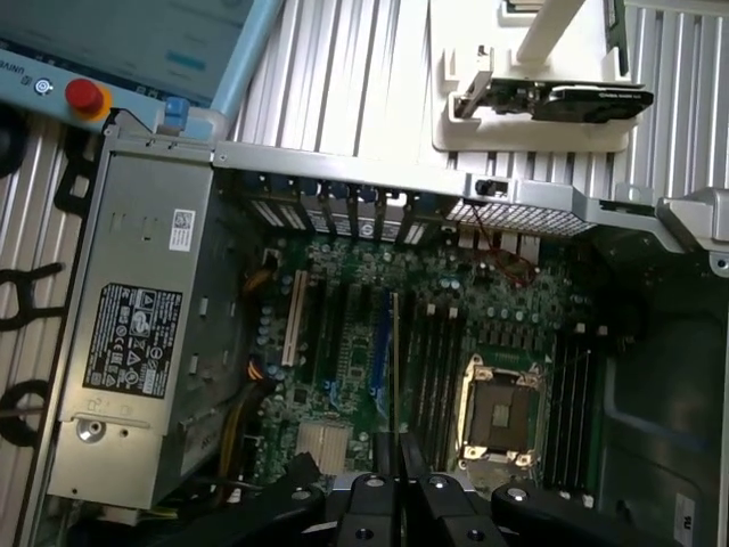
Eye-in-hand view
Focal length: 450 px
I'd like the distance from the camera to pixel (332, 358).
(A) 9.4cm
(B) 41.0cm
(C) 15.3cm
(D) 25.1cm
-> B
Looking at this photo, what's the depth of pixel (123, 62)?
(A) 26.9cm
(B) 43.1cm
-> B
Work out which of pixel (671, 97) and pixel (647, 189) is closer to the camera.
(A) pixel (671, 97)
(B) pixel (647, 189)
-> B
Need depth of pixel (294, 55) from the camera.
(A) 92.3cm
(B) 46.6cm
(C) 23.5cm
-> B
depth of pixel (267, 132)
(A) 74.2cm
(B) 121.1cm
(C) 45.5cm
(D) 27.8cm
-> C
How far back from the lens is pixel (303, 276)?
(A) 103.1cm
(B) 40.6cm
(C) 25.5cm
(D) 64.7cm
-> B
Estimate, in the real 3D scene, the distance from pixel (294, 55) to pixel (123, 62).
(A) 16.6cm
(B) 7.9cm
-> A
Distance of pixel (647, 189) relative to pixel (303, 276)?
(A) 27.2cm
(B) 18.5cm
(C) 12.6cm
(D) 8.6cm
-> A
